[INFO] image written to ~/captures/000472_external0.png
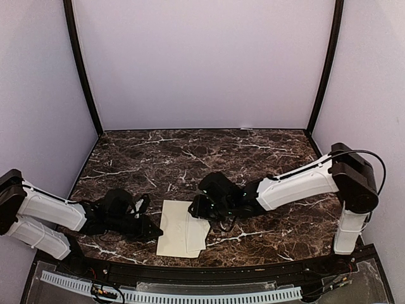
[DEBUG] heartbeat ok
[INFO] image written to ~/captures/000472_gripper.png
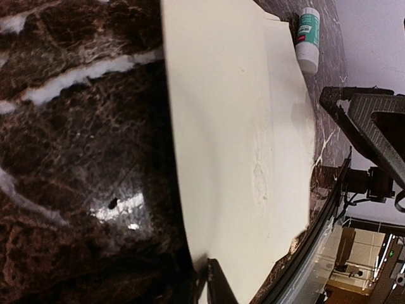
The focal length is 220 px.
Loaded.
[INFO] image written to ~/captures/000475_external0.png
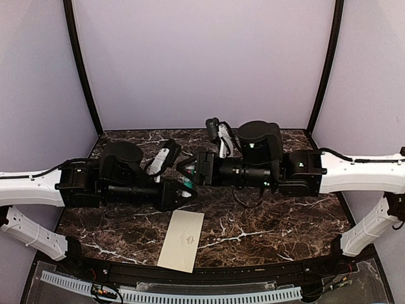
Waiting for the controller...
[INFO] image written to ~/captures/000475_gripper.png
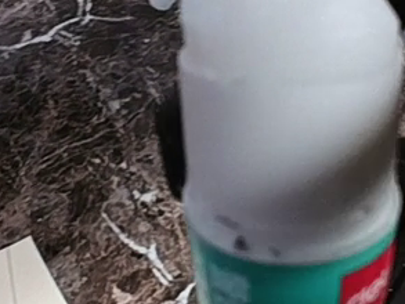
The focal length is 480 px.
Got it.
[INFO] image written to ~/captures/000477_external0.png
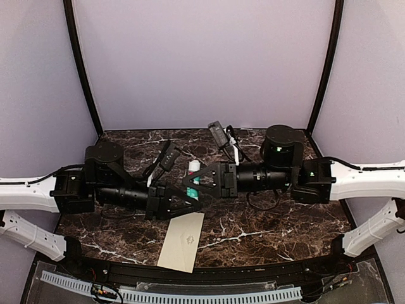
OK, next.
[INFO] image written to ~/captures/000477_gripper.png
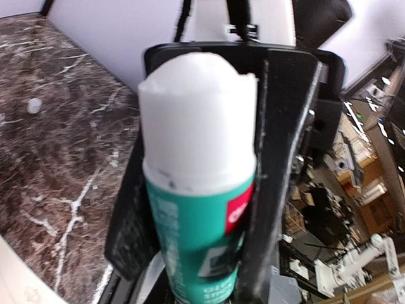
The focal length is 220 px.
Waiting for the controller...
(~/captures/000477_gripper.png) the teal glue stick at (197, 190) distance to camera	4.5 centimetres
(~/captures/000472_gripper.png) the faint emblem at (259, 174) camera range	13.4 centimetres
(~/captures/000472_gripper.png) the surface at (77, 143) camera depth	6.0 centimetres
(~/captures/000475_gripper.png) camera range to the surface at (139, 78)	40.3 centimetres
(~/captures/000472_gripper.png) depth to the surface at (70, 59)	5.5 centimetres
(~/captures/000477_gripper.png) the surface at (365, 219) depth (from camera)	414.1 centimetres
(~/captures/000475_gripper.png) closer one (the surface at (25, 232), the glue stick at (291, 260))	the glue stick at (291, 260)
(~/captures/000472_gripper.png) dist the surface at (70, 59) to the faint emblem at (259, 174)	11.9 centimetres
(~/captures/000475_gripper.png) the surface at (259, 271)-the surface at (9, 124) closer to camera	the surface at (259, 271)
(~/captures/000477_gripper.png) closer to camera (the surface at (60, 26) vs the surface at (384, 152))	the surface at (60, 26)
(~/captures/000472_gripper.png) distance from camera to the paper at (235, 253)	12.3 centimetres
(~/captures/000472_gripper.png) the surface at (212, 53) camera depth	9.6 centimetres
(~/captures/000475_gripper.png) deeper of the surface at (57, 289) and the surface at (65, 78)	the surface at (65, 78)
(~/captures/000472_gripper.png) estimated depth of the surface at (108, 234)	6.9 centimetres
